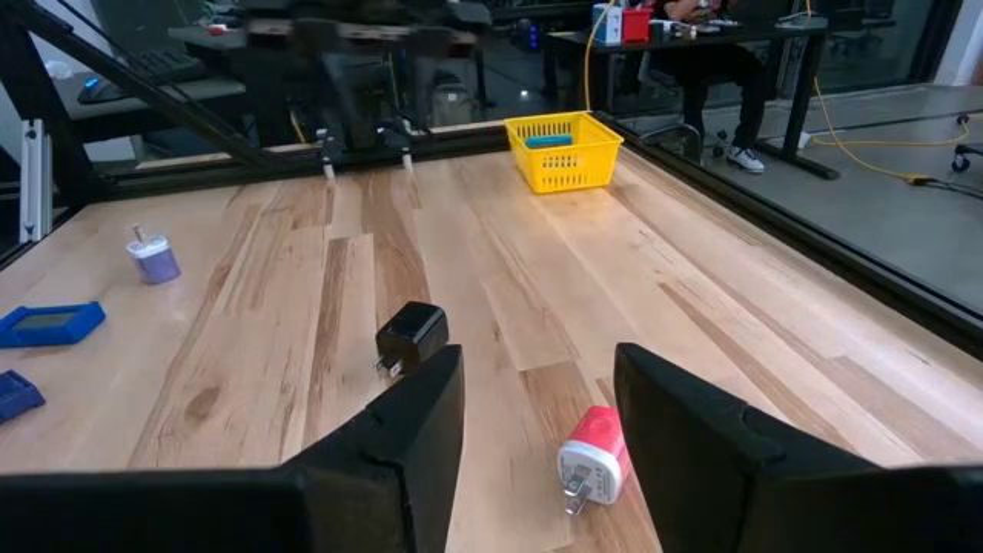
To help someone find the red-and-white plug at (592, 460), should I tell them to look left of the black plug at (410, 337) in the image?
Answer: no
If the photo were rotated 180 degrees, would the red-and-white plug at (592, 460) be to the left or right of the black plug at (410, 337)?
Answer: left
